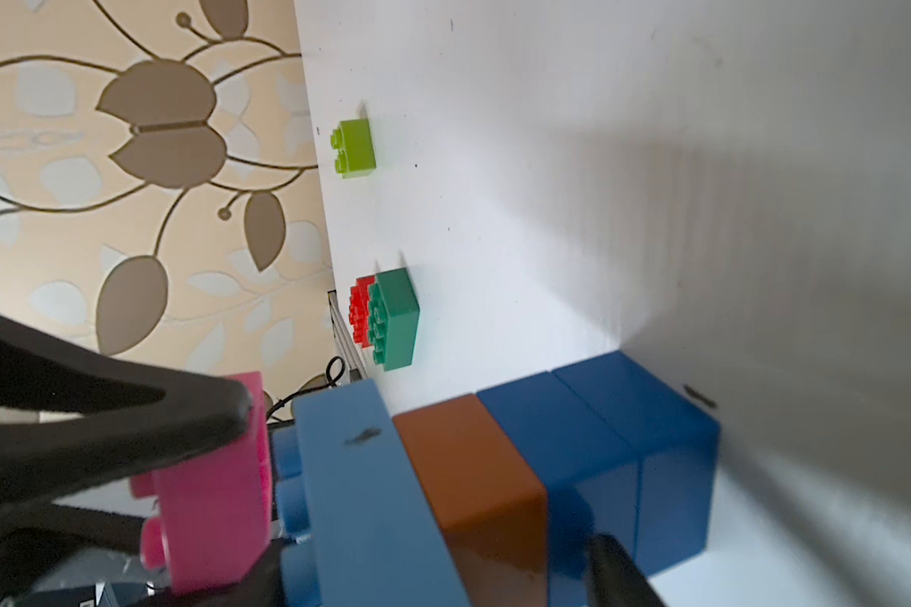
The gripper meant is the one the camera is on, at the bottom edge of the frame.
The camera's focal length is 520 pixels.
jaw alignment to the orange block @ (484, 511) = 0.3 inches to the right, then 0.9 inches up
